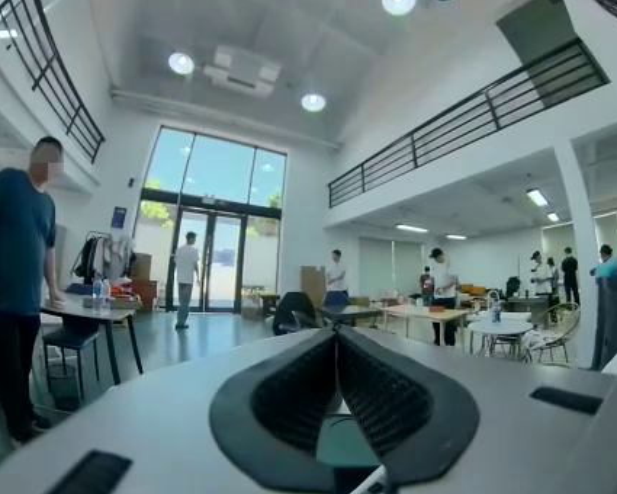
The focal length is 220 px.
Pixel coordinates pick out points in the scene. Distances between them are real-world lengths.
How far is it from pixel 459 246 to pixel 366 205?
4405mm

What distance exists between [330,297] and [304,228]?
2.46 metres

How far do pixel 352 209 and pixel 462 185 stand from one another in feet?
7.58

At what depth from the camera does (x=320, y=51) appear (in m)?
3.59

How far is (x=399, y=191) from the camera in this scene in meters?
3.46

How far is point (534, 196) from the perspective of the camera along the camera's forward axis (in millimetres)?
2534

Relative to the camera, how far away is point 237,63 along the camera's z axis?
338.5 centimetres

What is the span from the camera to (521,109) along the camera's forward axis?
69.36 inches

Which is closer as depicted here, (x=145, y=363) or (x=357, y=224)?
(x=145, y=363)

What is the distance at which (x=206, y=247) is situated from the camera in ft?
15.36

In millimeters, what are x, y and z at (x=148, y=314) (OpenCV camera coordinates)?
(-2981, 1317, 3675)

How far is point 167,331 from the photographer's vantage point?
10.185ft

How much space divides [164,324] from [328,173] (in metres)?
5.03

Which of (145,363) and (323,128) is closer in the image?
(145,363)

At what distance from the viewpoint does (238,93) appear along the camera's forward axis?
14.757 ft

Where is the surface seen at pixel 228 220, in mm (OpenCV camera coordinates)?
(-1835, -589, 4912)

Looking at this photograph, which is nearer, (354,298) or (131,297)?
(131,297)

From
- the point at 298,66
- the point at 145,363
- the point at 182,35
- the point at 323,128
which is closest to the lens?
the point at 145,363

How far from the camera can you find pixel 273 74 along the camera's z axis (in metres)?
3.75

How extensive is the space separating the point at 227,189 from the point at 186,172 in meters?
1.00

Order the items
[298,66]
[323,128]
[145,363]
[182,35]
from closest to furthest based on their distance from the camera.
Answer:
[145,363]
[182,35]
[298,66]
[323,128]

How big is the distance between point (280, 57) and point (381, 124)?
2.68m

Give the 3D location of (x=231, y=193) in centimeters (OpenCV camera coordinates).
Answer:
(-179.5, -119.5, 488.9)
